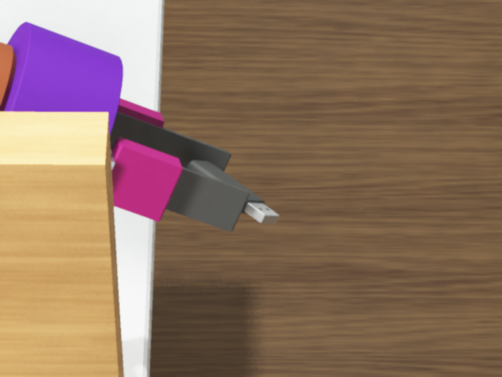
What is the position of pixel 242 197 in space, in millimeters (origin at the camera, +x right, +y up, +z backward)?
(-4, -4, -985)

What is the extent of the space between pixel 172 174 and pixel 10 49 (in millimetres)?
94

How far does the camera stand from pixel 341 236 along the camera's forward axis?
7.226 feet

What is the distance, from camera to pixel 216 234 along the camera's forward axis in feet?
7.228

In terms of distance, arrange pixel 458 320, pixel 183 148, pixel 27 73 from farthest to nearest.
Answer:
pixel 458 320, pixel 183 148, pixel 27 73

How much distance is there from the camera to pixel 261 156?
228.1 centimetres

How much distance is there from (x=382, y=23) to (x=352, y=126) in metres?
0.171

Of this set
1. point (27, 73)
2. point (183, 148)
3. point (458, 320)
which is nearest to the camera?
point (27, 73)

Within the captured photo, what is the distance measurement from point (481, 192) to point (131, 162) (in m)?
1.324

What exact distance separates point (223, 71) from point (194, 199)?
1.398 meters

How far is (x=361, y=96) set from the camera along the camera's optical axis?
2.346m

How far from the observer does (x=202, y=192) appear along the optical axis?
0.981 metres

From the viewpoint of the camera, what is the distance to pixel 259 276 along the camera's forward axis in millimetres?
2164

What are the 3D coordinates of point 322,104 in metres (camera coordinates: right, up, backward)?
(0.079, 0.093, -2.337)

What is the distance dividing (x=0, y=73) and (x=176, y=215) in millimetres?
1272

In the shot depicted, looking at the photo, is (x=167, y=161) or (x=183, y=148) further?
(x=183, y=148)

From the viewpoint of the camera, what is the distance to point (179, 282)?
7.078ft

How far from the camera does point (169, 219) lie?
221.7 centimetres

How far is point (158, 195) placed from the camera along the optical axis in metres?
0.965

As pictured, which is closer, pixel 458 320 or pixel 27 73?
pixel 27 73

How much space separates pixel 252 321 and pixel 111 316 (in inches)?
59.42

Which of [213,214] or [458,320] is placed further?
[458,320]

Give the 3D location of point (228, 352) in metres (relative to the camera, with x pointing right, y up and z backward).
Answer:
(-0.022, -0.162, -2.095)
